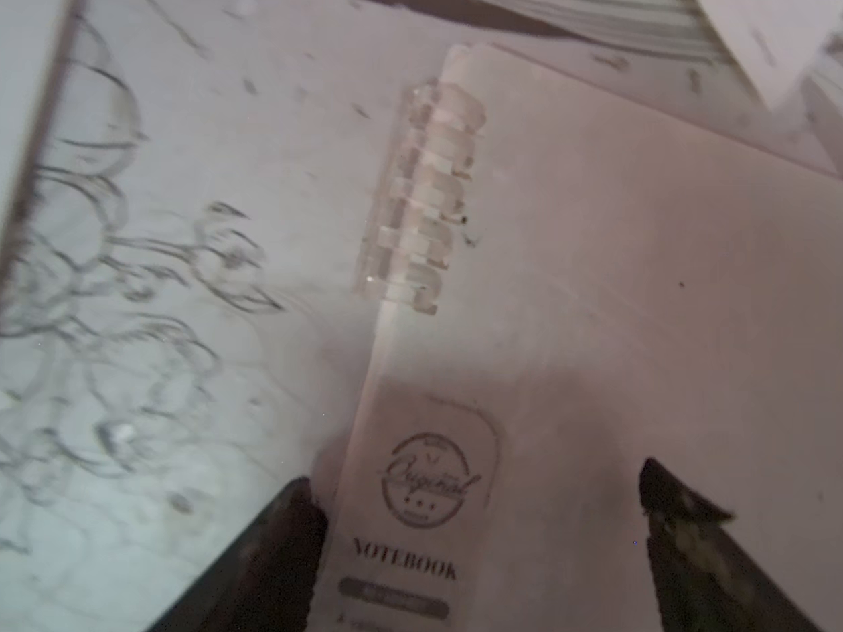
From the current fingertip position, the large notebook at pixel (643, 292) is reached by moving 0.039 meters right, 0.029 meters up and 0.033 meters forward.
